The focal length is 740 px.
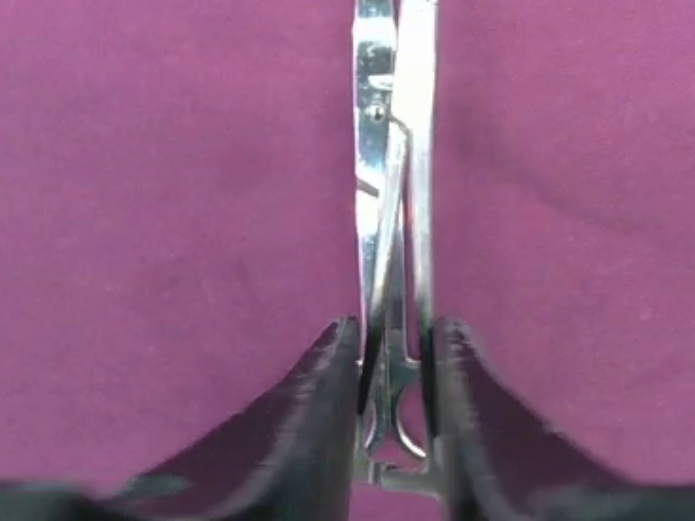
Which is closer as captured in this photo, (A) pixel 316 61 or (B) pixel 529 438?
(B) pixel 529 438

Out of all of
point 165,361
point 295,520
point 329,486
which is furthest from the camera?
point 165,361

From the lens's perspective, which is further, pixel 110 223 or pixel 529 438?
pixel 110 223

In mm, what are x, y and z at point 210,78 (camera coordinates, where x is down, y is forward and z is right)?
(-42, 170, -31)

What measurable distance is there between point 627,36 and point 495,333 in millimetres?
76

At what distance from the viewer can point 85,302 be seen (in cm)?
18.7

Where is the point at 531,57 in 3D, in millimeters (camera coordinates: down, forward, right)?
(-46, 161, 42)

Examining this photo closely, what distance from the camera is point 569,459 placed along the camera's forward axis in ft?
0.260

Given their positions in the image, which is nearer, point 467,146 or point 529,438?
point 529,438

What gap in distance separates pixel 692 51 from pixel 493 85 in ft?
0.151

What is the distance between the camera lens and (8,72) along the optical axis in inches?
6.88

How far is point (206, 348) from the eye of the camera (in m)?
0.186

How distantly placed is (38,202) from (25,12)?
4.3 centimetres

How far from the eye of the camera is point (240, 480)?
77mm

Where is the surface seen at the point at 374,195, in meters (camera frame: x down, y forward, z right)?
(-0.015, 0.170, 0.007)

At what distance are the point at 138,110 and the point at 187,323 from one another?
52 mm

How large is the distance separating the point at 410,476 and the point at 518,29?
0.110m

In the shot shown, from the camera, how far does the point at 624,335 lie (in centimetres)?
17.4

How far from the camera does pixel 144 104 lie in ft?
0.568

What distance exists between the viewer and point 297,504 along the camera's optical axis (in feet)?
0.231

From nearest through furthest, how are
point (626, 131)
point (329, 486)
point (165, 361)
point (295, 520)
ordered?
point (295, 520), point (329, 486), point (626, 131), point (165, 361)

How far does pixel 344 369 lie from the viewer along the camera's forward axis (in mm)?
116

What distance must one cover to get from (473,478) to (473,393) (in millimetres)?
28
